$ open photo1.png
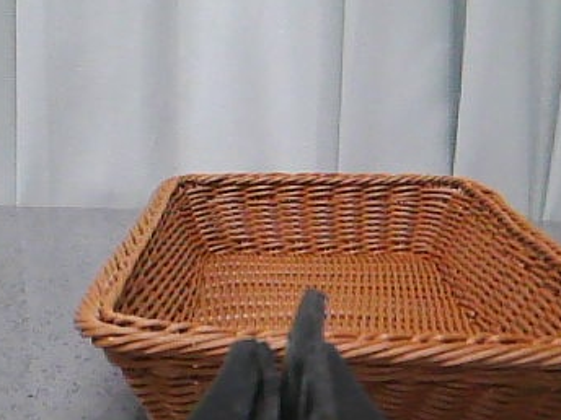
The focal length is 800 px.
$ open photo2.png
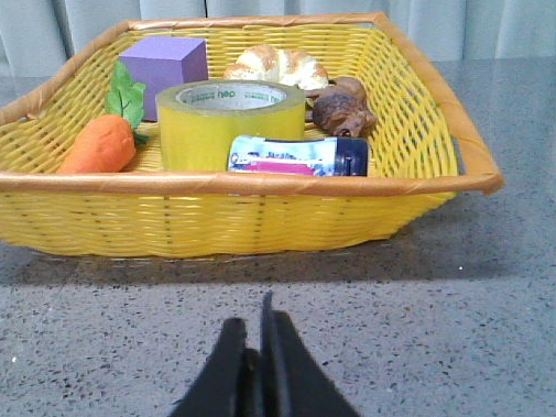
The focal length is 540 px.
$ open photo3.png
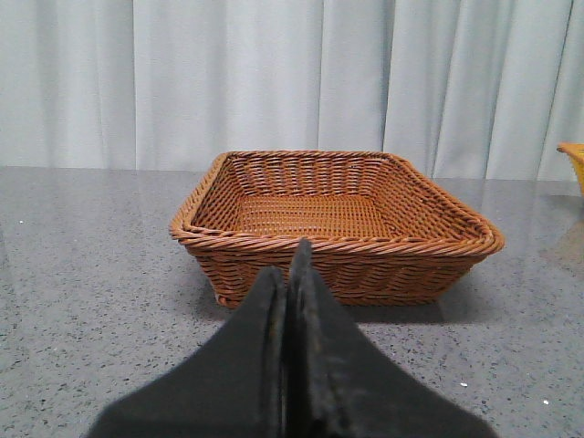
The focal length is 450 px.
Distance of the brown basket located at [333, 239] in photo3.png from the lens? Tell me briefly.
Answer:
Estimated at 11.9 inches.
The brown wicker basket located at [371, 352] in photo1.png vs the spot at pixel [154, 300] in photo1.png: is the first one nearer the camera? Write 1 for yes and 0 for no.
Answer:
1
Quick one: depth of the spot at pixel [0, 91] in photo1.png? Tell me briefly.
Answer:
Approximately 30.4 inches.
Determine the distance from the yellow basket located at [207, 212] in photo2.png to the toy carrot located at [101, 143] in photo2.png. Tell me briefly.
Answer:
6.0 inches
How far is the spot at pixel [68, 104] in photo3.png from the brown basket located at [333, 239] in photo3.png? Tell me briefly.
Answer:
Somewhere around 25.1 inches.
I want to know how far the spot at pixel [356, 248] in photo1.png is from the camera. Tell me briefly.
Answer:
About 24.4 inches from the camera.
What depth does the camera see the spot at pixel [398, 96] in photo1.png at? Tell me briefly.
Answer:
30.5 inches or so.
